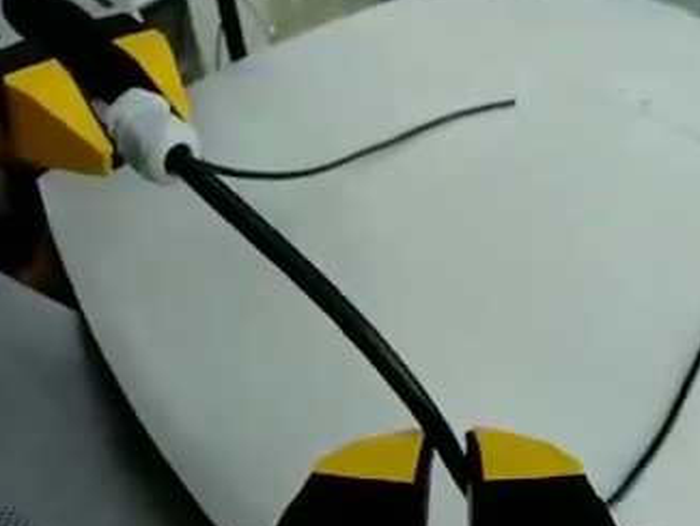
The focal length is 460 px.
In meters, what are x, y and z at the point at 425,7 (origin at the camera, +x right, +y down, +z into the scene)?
(0.124, -0.460, 0.724)

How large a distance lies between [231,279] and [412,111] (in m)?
0.275

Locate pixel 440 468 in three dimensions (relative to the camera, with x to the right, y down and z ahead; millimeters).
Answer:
(46, 117, 235)

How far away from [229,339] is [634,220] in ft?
1.111

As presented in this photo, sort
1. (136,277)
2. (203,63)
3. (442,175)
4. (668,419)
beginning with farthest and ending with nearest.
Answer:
(203,63) > (442,175) > (136,277) > (668,419)

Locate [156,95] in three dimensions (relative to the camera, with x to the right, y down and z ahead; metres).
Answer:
(-0.062, -0.049, 0.126)

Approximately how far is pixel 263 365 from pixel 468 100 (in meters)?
0.371

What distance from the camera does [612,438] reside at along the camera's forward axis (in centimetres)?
22.5

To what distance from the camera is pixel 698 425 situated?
0.214m

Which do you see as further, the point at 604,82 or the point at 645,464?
the point at 604,82

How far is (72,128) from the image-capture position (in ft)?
0.366

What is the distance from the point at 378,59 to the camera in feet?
1.901

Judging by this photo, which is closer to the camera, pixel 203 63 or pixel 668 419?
pixel 668 419

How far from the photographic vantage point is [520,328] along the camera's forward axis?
0.942 feet

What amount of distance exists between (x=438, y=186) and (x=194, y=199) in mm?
229

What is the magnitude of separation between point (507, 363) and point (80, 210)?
438mm

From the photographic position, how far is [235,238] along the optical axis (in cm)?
37.6

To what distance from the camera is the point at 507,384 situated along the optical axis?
0.863 ft

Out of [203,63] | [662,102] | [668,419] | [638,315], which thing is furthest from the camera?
[203,63]

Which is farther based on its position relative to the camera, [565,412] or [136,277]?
[136,277]

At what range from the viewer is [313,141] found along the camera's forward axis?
45.8cm

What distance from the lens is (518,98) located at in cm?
47.9

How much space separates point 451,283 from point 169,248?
0.783 ft
